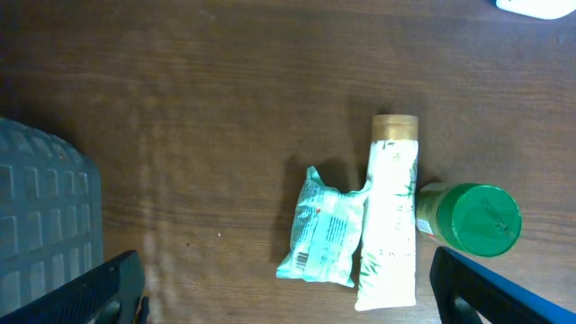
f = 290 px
Prompt: the depth at the point at 220,166?
Response: 33.9 centimeters

Prompt: Please give distance of the point at 162,187 from the point at 220,166.
Response: 7.1 centimeters

Prompt: Quick check: how far is the point at 275,50 from the point at 397,307?
Response: 33.5 centimeters

Prompt: How far away does the point at 275,50 sit from the point where this was shot?
Response: 35.2 centimeters

Prompt: Judging from the image, how far is the point at 208,229 from the point at 211,165?
Response: 7.4 centimeters

Prompt: Please tell me the depth of the point at 552,277 as seen from the camera.
Response: 34.7 centimeters

Prompt: Where along the depth axis is the point at 397,307, counting from the camera?
Response: 33.8 centimeters

